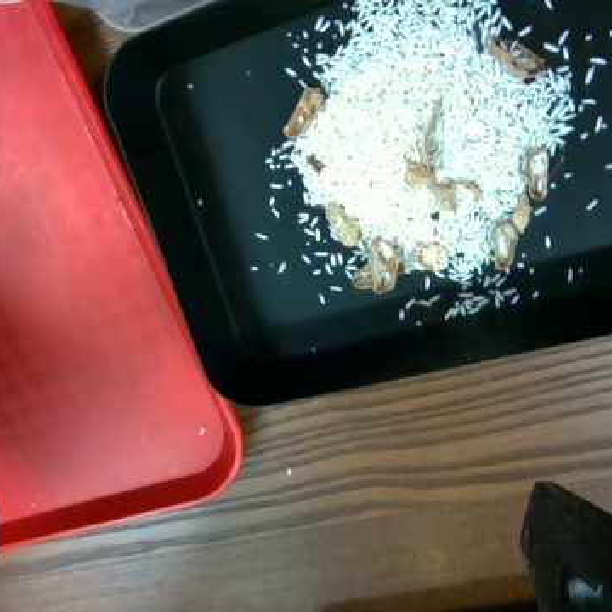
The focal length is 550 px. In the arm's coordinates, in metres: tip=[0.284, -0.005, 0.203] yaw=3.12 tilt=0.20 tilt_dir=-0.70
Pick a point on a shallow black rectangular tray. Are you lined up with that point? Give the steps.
Shallow black rectangular tray: at (201, 92)
Going straight down, the gripper lands at: (323, 255)
Offset right in the picture ~ -0.064 m
Offset up in the picture ~ 0.081 m
Picture right, in the arm's axes = (cos(yaw), sin(yaw)) = (cos(3.12), sin(3.12)) = (-1.000, 0.022)
Picture up, in the arm's axes = (-sin(yaw), cos(yaw)) = (-0.022, -1.000)
Move = offset right * picture right + offset up * picture up = -0.064 * (-1.000, 0.022) + 0.081 * (-0.022, -1.000) = (0.062, -0.082) m
New position = tip + move = (0.284, -0.005) + (0.062, -0.082) = (0.346, -0.087) m
Distance to move = sqrt(0.062**2 + (-0.082)**2) = 0.103 m
Lined up (within 0.02 m)? 0.103 >= 0.02, so no
